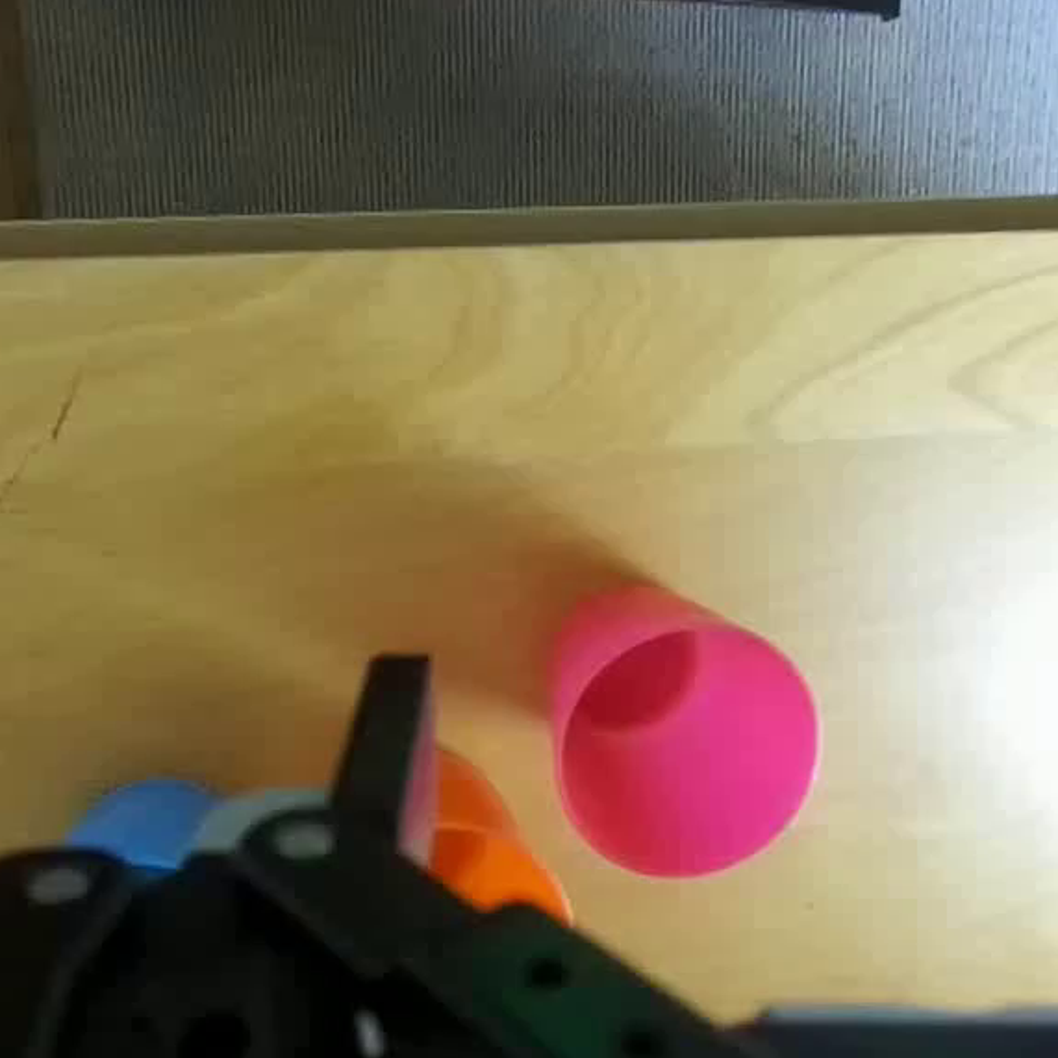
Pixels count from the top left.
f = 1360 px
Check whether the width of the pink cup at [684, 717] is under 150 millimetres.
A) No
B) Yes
B) Yes
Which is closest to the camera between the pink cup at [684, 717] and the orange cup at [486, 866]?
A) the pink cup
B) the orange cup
B) the orange cup
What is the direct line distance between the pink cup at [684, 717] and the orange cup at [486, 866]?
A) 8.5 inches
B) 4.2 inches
B) 4.2 inches
